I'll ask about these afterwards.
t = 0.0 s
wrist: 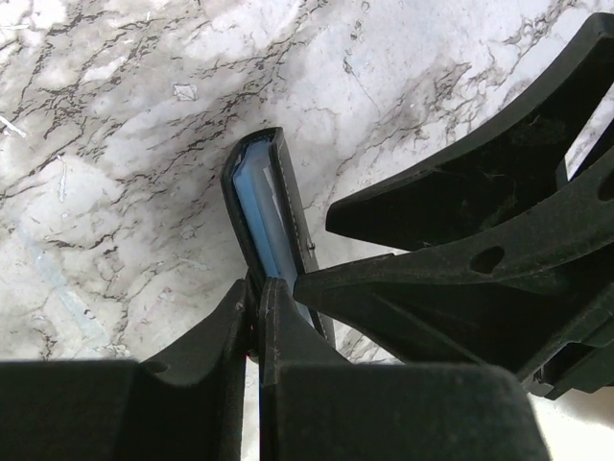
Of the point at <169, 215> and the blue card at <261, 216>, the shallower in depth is the blue card at <261, 216>.
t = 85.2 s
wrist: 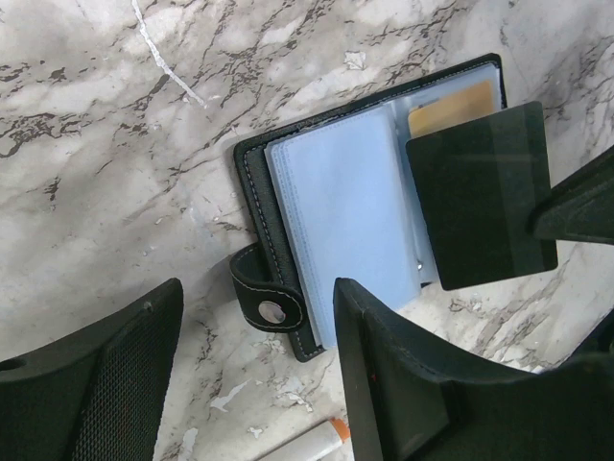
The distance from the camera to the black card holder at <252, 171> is 16 cm.
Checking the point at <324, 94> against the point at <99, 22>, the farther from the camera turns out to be the point at <324, 94>.
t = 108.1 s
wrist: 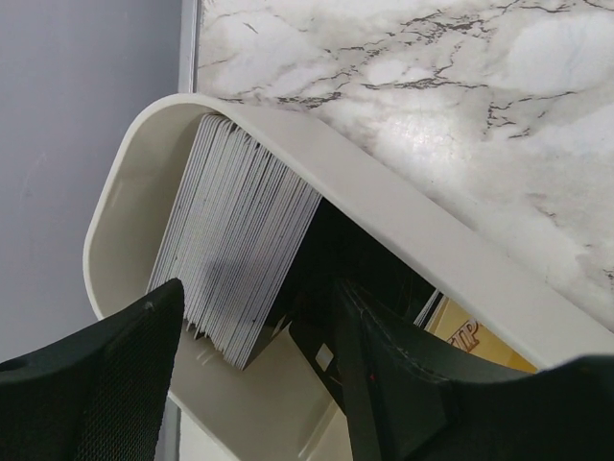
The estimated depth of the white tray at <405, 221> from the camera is 13 cm.
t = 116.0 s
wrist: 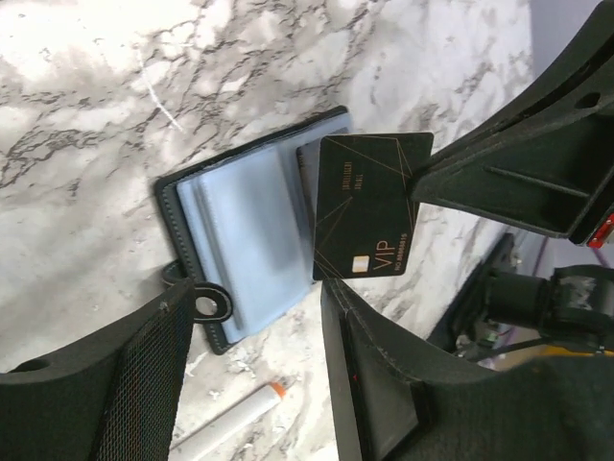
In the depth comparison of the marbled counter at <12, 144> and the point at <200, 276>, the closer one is the marbled counter at <12, 144>.
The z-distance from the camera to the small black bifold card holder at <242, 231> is 22 cm.
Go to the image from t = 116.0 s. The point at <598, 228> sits 20 cm from the camera.
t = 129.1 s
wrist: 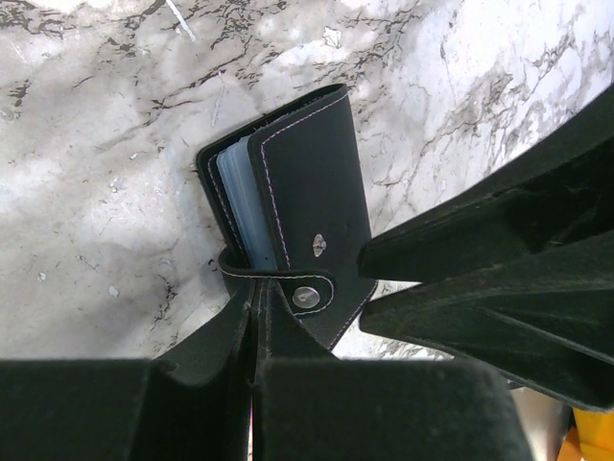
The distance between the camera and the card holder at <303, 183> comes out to 16 cm.
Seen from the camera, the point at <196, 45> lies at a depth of 14 cm.
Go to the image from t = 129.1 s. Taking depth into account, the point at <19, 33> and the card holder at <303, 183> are 10 cm apart.
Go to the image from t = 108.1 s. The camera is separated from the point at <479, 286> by 12 cm.
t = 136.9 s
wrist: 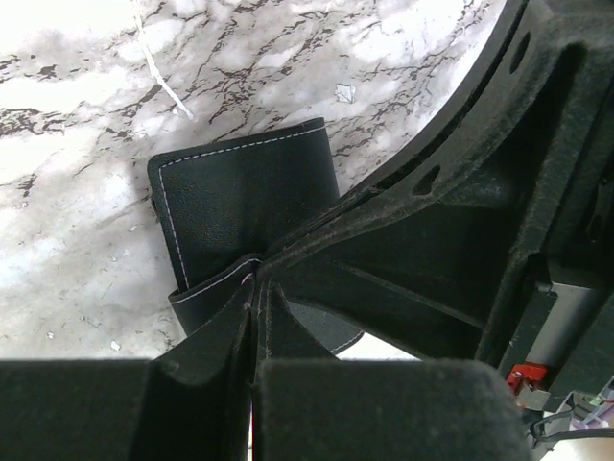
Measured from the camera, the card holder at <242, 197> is 15 cm away.
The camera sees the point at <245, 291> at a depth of 13 cm.
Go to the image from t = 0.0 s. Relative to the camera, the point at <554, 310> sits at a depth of 11 cm.
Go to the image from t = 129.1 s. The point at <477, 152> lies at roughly 32 cm from the camera.
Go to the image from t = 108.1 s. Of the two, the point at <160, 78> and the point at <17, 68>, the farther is the point at <160, 78>.
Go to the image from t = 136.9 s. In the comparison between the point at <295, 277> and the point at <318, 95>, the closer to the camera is the point at <295, 277>.
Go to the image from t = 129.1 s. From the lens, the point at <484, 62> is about 30 cm away.
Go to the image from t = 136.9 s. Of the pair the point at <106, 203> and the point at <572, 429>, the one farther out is the point at <572, 429>.
